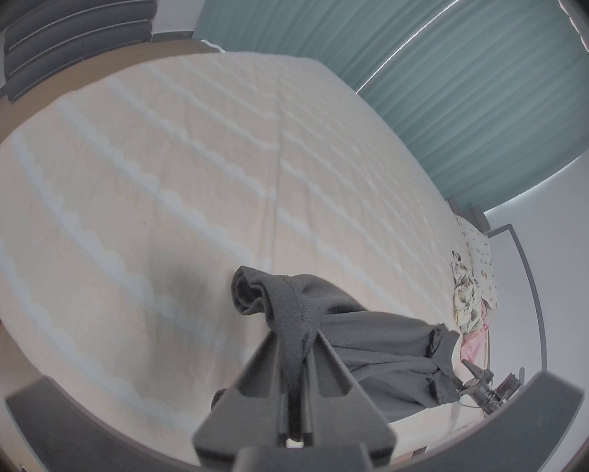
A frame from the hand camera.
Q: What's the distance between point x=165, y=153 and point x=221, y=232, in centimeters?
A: 10.9cm
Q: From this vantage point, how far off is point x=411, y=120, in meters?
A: 1.122m
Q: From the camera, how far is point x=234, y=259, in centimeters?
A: 16.2cm
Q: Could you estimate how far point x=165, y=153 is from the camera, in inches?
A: 6.2in
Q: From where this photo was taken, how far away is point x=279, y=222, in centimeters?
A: 20.7cm
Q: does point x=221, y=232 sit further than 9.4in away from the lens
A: No
